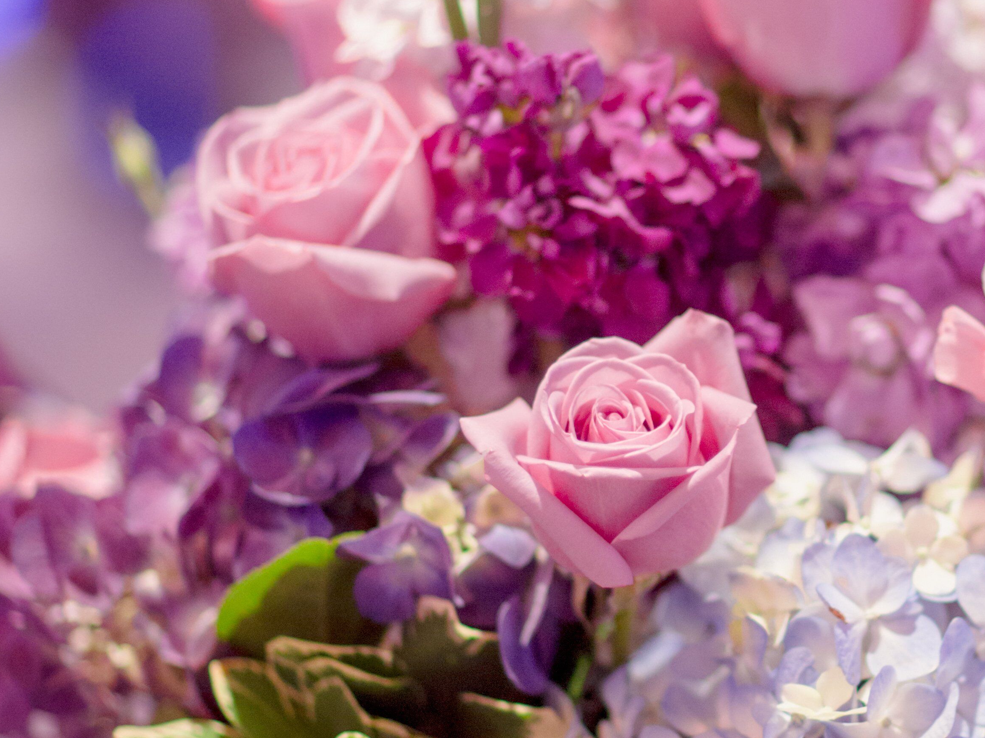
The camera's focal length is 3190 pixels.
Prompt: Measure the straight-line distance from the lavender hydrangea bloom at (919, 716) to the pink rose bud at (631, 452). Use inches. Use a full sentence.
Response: A straight line from the lavender hydrangea bloom at (919, 716) to the pink rose bud at (631, 452) would be 3.3 in long.

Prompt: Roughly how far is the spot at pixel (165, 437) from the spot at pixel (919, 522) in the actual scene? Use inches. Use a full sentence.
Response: The straight-line distance between the spot at pixel (165, 437) and the spot at pixel (919, 522) is 7.1 in.

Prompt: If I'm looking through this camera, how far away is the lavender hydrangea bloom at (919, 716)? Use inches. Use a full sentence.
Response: From the viewpoint of this photo, the lavender hydrangea bloom at (919, 716) is 26.4 in away.

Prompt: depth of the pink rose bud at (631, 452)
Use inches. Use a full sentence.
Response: The camera is separated from the pink rose bud at (631, 452) by 25.6 in.

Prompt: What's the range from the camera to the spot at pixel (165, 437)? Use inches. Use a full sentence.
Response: The distance between the camera and the spot at pixel (165, 437) comes out to 29.4 in.

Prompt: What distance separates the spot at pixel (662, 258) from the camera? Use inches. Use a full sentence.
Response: The spot at pixel (662, 258) sits 28.4 in from the camera.

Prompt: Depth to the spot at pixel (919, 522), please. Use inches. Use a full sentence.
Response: The estimated depth of the spot at pixel (919, 522) from the camera is 27.4 in.

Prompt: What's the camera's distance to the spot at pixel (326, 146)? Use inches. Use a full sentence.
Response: Looking through the camera, the spot at pixel (326, 146) is about 28.6 in away.

